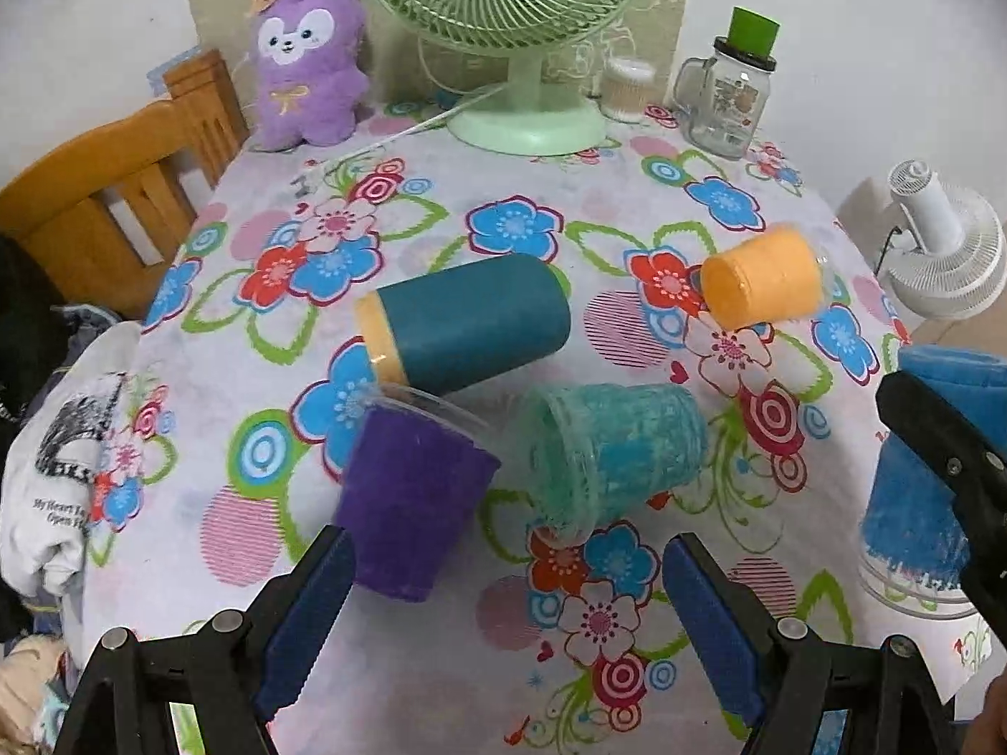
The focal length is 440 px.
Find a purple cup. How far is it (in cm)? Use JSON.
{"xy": [416, 480], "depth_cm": 16.7}
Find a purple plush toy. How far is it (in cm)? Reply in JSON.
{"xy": [300, 111], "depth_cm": 34.8}
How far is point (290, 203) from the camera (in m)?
0.34
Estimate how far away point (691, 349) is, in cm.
27.4
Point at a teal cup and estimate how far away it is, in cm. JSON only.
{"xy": [599, 450], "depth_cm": 16.8}
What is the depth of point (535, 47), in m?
0.27
